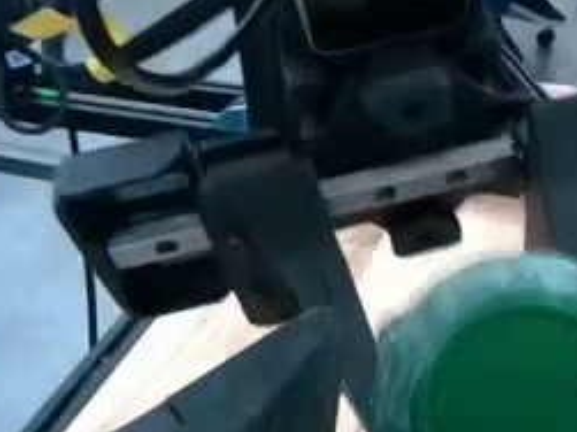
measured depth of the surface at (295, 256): 18.1 centimetres
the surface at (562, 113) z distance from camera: 18.1 centimetres
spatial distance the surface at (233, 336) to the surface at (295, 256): 22.9 centimetres
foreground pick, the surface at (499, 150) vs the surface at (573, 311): the surface at (573, 311)
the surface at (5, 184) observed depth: 202.6 centimetres
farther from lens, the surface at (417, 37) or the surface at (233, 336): the surface at (233, 336)
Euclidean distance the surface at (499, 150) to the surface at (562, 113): 2.0 centimetres
